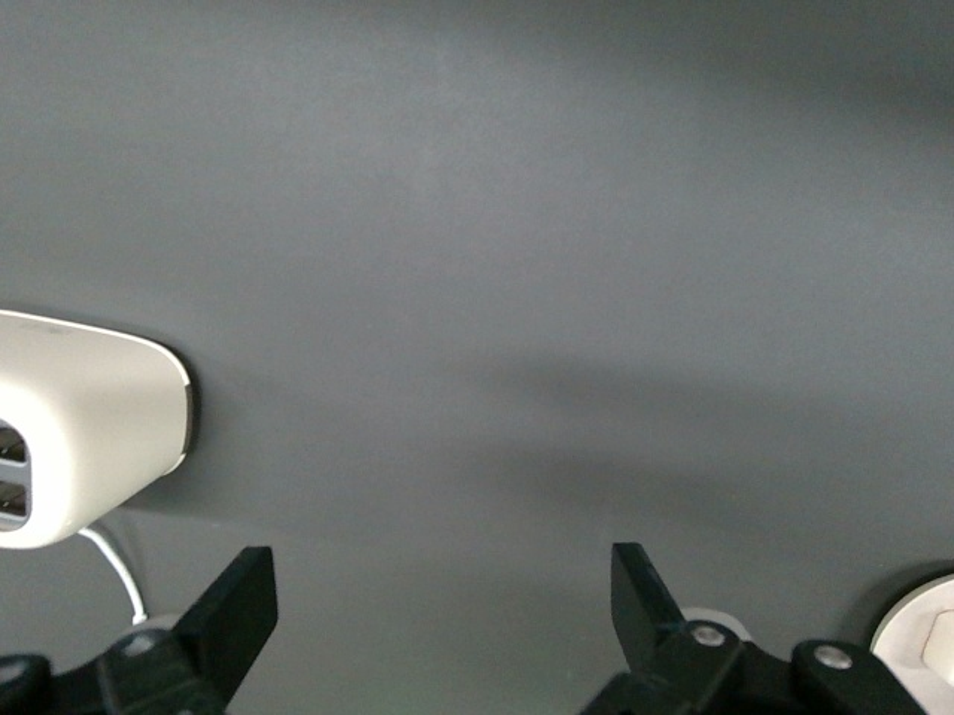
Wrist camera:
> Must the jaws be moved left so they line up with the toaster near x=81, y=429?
yes
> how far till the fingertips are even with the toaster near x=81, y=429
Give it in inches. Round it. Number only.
9
